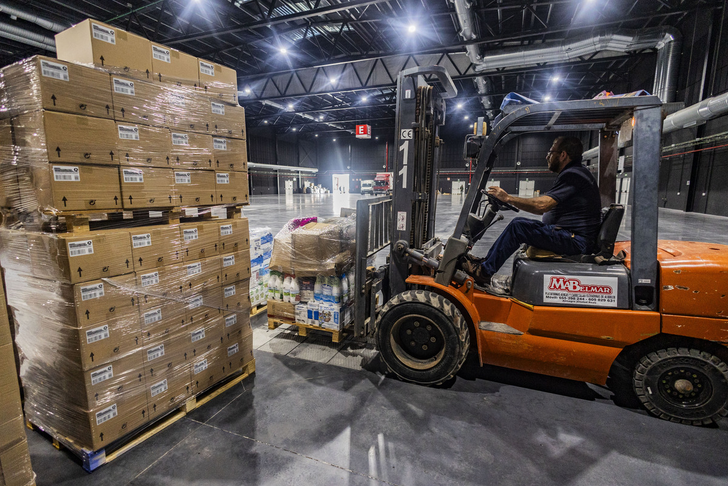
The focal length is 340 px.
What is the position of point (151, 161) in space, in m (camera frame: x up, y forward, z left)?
(0.59, 2.48, 1.54)

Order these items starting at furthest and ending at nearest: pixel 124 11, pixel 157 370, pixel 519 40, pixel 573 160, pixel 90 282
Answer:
pixel 519 40
pixel 124 11
pixel 573 160
pixel 157 370
pixel 90 282

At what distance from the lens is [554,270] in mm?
2799

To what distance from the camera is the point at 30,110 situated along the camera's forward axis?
1.99 m

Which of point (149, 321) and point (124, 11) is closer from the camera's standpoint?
point (149, 321)

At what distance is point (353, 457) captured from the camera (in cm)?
229

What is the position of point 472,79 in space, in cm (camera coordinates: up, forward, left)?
(991, 2081, -659)

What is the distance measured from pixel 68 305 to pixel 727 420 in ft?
15.9

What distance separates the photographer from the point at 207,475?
2.15 m

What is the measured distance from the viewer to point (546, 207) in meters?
2.78

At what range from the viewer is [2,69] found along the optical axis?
221 centimetres

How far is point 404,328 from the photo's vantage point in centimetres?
327

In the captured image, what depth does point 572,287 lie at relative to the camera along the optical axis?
275 cm

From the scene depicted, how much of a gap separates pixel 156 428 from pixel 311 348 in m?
1.67

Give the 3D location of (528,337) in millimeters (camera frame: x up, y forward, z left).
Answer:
(-796, 2887, -1390)

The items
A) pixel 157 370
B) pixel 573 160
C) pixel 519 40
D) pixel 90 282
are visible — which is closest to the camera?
pixel 90 282

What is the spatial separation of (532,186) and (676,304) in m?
37.8

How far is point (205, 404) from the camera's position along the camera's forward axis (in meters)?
2.90

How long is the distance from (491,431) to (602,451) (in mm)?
720

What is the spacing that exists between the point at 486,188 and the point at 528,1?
11292 millimetres

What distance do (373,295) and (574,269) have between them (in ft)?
6.21

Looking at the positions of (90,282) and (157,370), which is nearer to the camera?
(90,282)

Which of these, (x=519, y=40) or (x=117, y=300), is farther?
(x=519, y=40)
